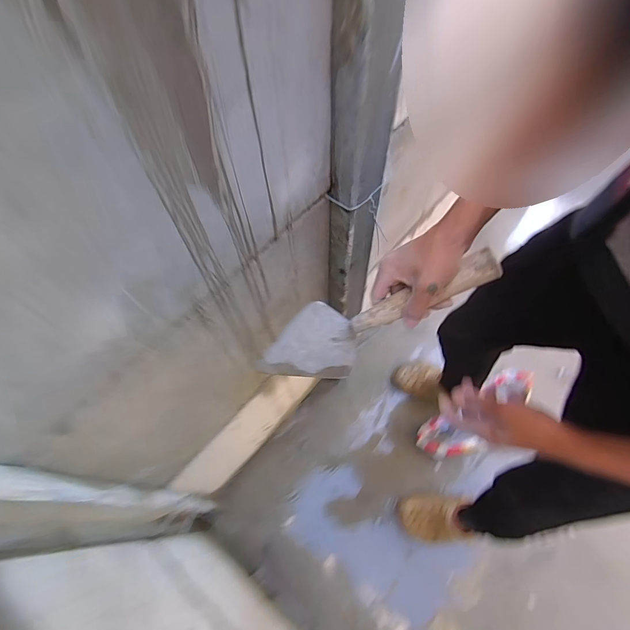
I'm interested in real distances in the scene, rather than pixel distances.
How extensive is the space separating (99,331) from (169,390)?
17.6cm

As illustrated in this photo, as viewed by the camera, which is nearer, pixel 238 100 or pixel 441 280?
pixel 238 100

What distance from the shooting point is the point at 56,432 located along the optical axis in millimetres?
365

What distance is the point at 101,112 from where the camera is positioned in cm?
25.2

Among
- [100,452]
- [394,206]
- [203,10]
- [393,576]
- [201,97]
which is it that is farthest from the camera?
[393,576]

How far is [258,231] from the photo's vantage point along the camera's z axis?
463 mm

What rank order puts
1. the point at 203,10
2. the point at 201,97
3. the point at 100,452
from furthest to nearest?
the point at 100,452 > the point at 201,97 > the point at 203,10

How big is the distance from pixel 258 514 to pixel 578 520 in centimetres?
78.3

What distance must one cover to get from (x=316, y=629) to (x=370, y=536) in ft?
1.56

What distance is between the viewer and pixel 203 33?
0.929ft

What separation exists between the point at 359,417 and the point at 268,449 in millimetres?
322

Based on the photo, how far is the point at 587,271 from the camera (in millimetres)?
488

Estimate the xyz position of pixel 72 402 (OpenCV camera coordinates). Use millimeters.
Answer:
(-256, 95, 363)

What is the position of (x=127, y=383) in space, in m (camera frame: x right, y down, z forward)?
(-0.224, 0.085, 0.414)

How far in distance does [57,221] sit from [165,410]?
324mm

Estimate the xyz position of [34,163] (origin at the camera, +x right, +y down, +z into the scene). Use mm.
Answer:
(-177, -93, 234)

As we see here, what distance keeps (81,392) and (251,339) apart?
278 mm

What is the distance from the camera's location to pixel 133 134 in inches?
10.87

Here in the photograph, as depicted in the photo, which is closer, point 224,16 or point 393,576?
point 224,16

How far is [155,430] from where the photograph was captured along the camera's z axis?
51.5 centimetres

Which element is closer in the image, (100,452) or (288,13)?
(288,13)

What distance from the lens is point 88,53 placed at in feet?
0.75

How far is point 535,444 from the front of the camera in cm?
38.4
